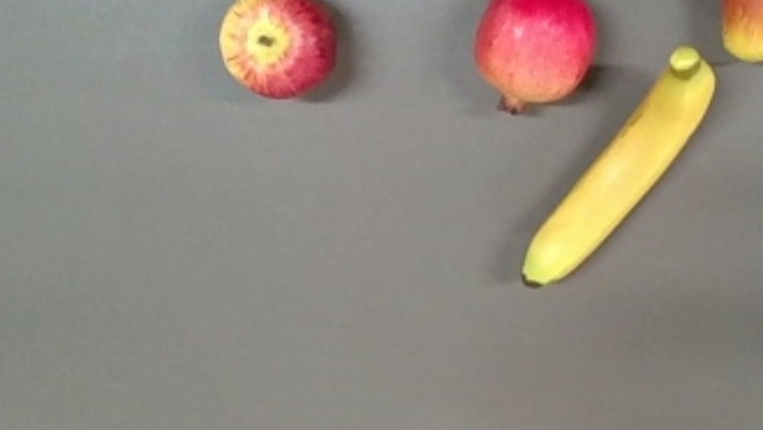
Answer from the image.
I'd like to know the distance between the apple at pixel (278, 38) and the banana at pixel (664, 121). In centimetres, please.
about 24.8 centimetres
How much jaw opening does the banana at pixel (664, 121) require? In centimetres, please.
about 4.0 centimetres
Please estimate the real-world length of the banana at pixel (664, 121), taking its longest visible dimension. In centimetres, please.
about 18.3 centimetres
